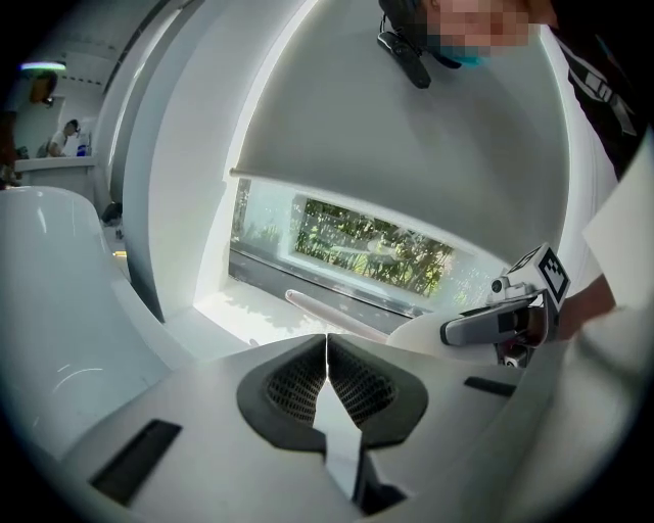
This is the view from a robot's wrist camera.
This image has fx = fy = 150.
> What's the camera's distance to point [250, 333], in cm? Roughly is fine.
about 31 centimeters
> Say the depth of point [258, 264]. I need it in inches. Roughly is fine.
about 20 inches
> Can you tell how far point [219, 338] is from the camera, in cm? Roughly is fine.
about 26 centimeters
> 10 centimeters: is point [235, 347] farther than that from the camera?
yes
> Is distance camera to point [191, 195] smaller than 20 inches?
yes
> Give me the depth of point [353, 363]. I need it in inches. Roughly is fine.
about 3 inches
